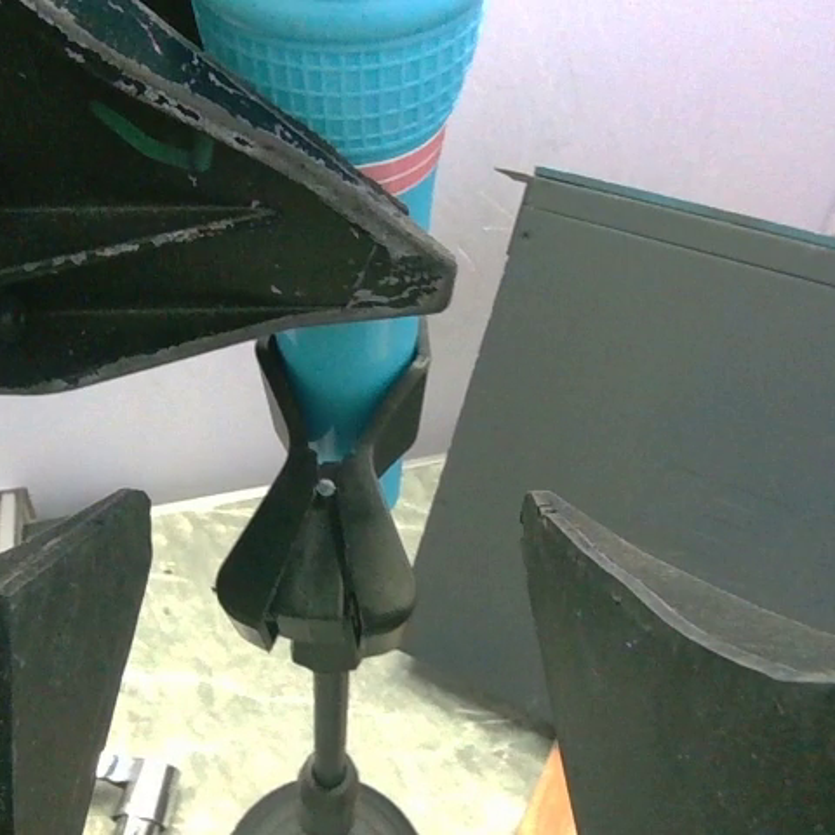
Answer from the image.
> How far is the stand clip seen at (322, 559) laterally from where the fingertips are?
Left: 0.2cm.
